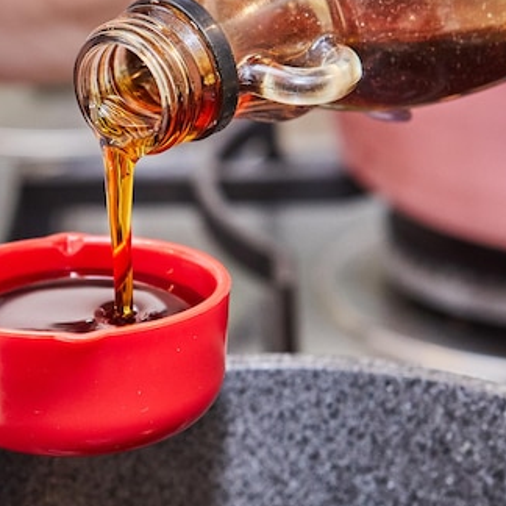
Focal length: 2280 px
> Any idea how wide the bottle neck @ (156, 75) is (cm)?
3.5 centimeters
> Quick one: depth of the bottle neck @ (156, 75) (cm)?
53.4 centimeters
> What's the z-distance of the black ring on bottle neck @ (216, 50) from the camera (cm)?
54.6 centimeters
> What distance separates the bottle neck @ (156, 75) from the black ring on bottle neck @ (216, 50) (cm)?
1.9 centimeters
